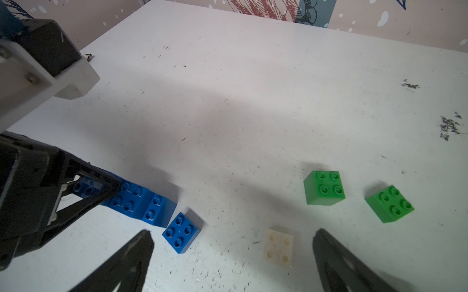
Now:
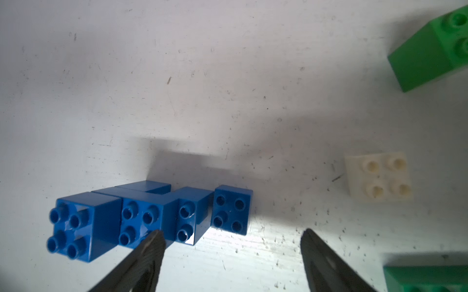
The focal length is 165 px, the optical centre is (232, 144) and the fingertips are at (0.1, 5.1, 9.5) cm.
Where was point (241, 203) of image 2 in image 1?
[188, 229]
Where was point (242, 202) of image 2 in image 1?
[189, 229]
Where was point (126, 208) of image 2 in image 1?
[125, 184]
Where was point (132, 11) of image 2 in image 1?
[182, 95]
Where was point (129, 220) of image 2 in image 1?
[124, 191]
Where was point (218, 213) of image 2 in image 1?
[171, 227]
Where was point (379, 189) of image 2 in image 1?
[271, 253]
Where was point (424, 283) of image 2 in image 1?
out of view
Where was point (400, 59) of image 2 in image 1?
[306, 184]
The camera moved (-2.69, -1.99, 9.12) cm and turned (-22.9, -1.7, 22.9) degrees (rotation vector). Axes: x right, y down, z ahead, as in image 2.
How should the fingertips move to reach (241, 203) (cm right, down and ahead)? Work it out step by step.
In image 1: (188, 229)
Lens distortion: small
With the camera's turn undone = (188, 229) rotated by (22.9, 1.7, -22.9) degrees = (218, 166)
Shift in y = 166 − 203 = -37 px
Pixels from centre = 166 − 144 = 22 px
Depth = (focal length × move down − pixels from centre × move ahead) / shift = (165 × (-1.99) − 22 × 9.12) / (-37) = (-328.35 − 200.64) / (-37) = -528.99 / (-37) = 14.3 cm
Right of the camera ≈ 0.7 cm
Down from the camera ≈ 4.8 cm
Offset = (right, down, depth) − fingertips = (0.7, 4.8, 14.3) − (0.1, 5.1, 9.5) = (0.6, -0.3, 4.8) cm
Between the fingers? no
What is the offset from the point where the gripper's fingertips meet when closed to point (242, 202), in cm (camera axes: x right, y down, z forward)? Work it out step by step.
In image 1: (189, 229)
Lens distortion: small
With the camera's turn undone = (189, 229) rotated by (22.9, 1.7, -22.9) degrees = (219, 165)
Shift in y = 165 − 202 = -37 px
Pixels from centre = 165 − 144 = 21 px
Depth = (focal length × move down − pixels from centre × move ahead) / shift = (165 × (-1.99) − 21 × 9.12) / (-37) = (-328.35 − 191.52) / (-37) = -519.87 / (-37) = 14.1 cm
Right of the camera ≈ 0.8 cm
Down from the camera ≈ 4.6 cm
Offset = (right, down, depth) − fingertips = (0.8, 4.6, 14.1) − (0.1, 5.1, 9.5) = (0.7, -0.5, 4.6) cm
Between the fingers? no
